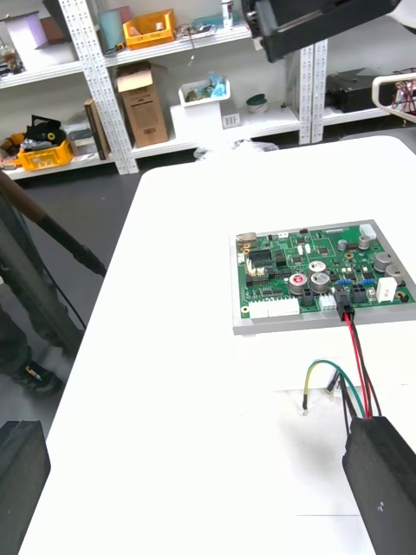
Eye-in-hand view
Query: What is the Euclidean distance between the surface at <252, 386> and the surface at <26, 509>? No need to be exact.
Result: 404 mm.
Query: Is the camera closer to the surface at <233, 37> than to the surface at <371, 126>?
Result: Yes.
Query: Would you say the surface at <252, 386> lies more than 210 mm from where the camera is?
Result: Yes.
